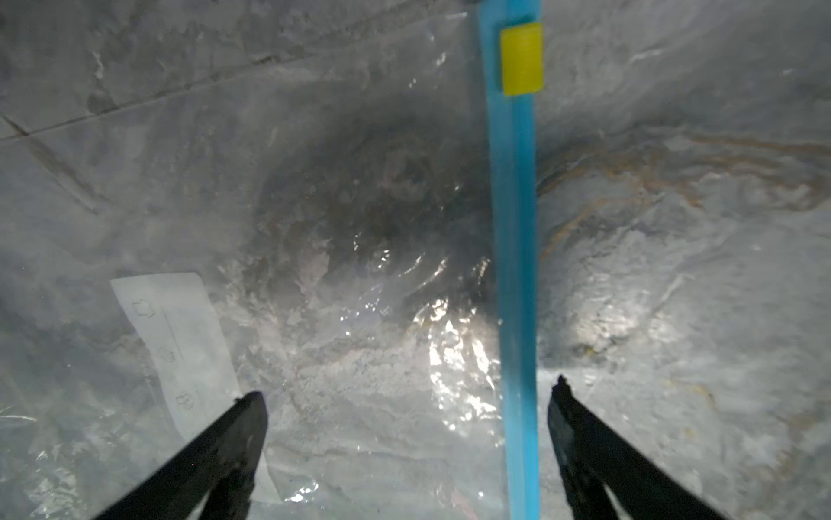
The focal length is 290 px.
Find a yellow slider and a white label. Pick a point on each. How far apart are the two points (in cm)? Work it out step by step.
Yellow slider: pixel (522, 59), depth ≈ 7.4 cm
White label: pixel (180, 351), depth ≈ 14.8 cm
Difference across the image ≈ 17.4 cm
Depth difference = 14.8 − 7.4 = 7.4 cm
Straight-line distance = √(difference across the image² + depth difference²) = √(17.4² + 7.4²) = 18.9 cm
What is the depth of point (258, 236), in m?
0.12
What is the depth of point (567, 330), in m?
0.10
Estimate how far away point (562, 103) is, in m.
0.08
